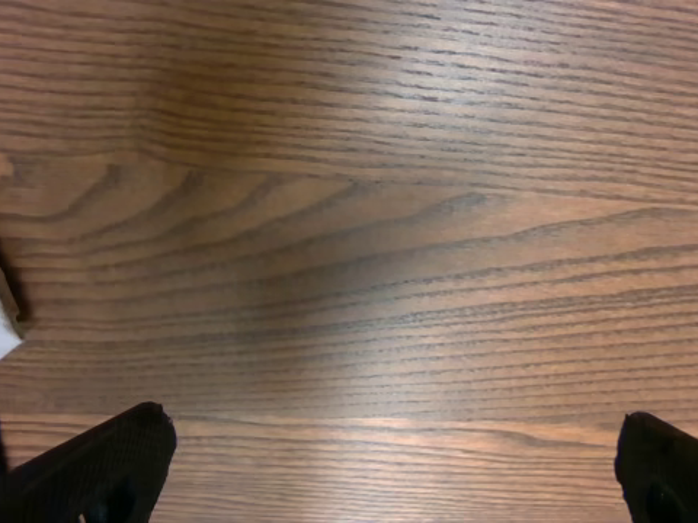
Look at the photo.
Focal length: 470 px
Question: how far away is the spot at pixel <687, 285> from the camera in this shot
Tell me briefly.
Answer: About 208 mm from the camera.

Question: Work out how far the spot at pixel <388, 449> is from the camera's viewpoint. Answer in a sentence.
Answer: I'd estimate 246 mm.

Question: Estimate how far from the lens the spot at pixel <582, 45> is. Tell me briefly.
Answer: 173 mm or so.

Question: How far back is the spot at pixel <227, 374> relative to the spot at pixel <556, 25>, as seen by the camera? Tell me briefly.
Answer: By about 58 mm.

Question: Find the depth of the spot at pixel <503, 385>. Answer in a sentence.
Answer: The camera is 230 mm from the spot at pixel <503, 385>.

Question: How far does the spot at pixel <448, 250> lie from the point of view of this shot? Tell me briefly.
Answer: 204 mm, roughly.

